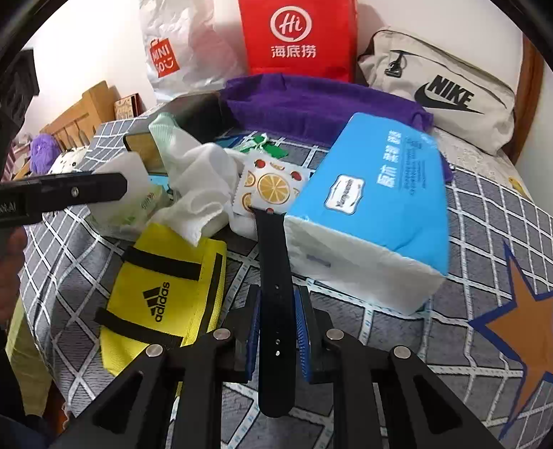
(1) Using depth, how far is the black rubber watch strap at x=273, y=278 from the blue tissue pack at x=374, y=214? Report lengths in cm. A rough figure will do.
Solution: That's roughly 6 cm.
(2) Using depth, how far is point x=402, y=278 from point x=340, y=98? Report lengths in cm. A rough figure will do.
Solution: That's roughly 37 cm.
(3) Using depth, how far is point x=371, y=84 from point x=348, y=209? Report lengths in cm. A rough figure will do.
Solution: That's roughly 41 cm.
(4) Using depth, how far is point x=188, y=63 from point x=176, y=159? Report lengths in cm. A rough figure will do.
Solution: That's roughly 37 cm.
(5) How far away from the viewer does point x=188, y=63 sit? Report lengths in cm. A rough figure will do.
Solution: 35 cm from the camera.
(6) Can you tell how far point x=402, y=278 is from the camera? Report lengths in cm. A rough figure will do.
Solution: It's about 9 cm away.
